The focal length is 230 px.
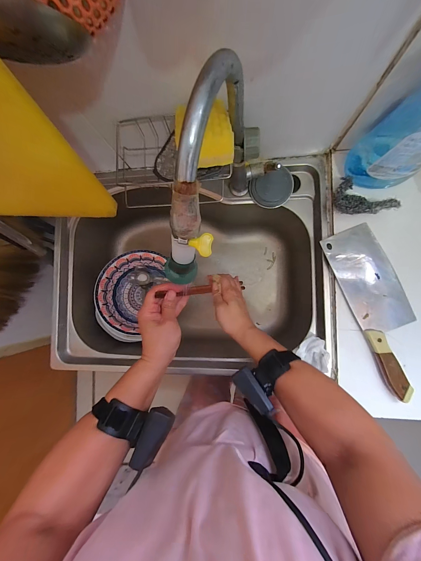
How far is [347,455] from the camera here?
0.831ft

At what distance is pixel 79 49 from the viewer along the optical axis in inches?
7.93

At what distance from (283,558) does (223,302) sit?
0.295m

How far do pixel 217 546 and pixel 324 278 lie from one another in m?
0.398

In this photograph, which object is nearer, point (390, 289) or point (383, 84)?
point (383, 84)

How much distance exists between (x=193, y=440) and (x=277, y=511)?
0.758 feet

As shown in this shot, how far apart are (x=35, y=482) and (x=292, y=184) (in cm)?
57.6

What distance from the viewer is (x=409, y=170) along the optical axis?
36.6 cm

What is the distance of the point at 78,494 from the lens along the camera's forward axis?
0.832 feet

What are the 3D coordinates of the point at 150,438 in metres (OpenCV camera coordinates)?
(-0.075, 0.200, 0.295)

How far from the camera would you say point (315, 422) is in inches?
11.31

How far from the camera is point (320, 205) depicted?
1.493 feet

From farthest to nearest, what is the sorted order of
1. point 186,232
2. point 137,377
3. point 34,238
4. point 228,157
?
point 34,238 > point 137,377 > point 228,157 > point 186,232

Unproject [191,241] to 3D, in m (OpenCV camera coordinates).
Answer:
(-0.019, -0.039, 0.236)

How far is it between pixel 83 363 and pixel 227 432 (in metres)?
0.347

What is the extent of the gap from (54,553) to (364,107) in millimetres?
633

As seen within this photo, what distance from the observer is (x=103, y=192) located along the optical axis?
0.915 ft

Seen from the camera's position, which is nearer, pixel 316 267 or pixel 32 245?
pixel 316 267

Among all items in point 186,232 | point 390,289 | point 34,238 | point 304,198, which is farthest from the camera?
point 34,238

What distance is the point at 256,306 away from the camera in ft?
2.081

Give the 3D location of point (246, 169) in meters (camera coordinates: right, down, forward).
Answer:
(0.066, -0.203, 0.426)

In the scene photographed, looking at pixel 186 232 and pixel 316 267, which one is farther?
pixel 316 267

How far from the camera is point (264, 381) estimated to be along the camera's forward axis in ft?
1.139
